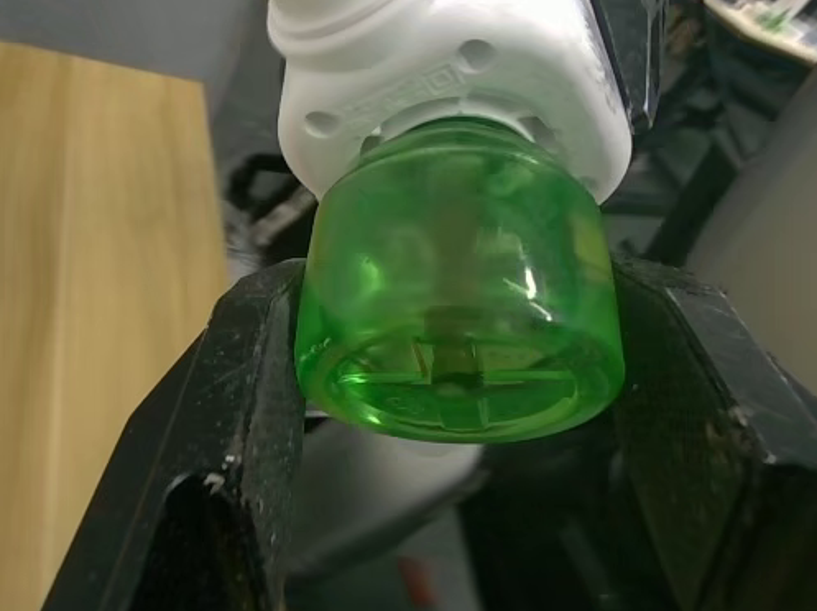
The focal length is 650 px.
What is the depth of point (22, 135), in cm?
42.5
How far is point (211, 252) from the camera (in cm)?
42.6
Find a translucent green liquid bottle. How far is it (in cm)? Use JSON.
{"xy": [454, 299], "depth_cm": 7.1}
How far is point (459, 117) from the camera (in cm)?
9.2
